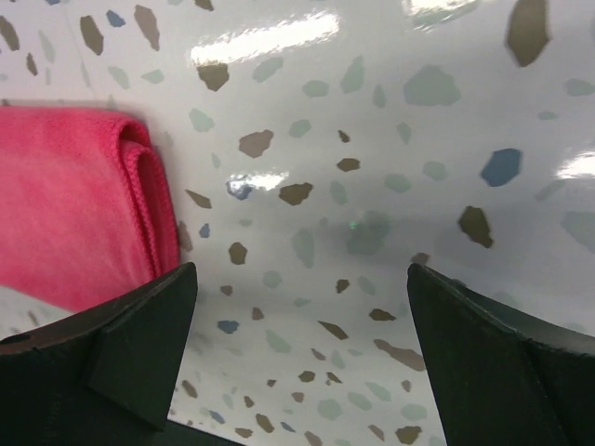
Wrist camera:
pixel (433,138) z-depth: 143 mm
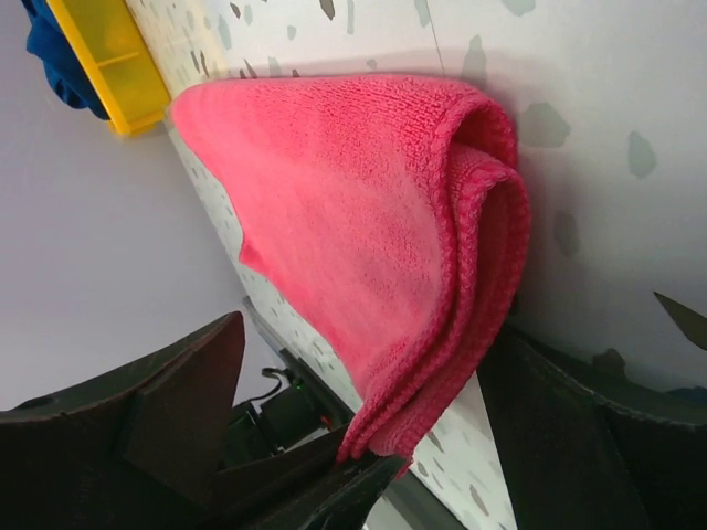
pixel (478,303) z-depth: 108 mm
